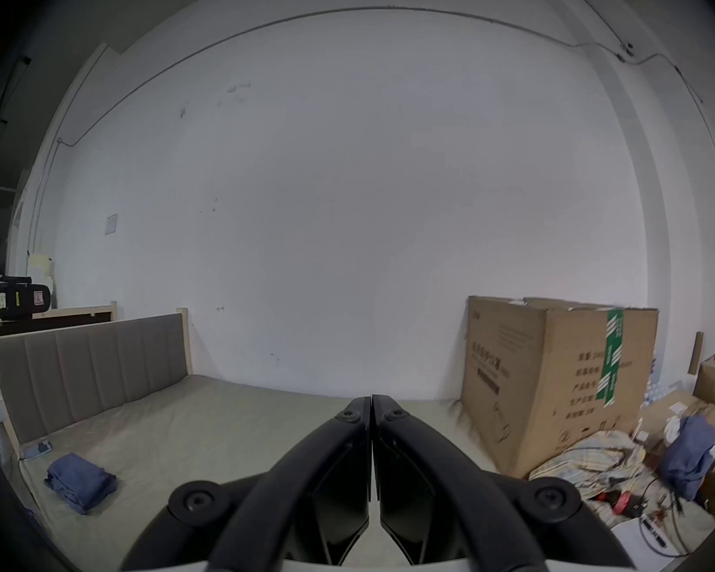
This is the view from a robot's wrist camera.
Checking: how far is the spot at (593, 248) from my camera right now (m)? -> approx. 0.944 metres
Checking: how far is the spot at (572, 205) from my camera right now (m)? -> approx. 0.958 metres
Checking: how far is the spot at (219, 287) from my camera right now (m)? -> approx. 1.213 metres
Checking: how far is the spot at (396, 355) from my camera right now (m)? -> approx. 1.098 metres
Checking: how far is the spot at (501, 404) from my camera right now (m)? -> approx. 0.612 metres
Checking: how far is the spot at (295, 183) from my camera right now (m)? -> approx. 1.156 metres
